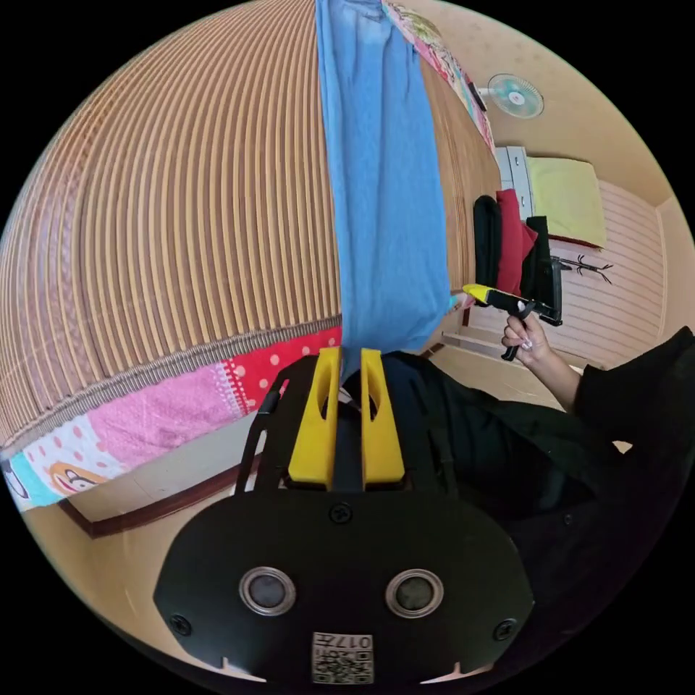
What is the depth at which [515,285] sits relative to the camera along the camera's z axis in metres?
0.472
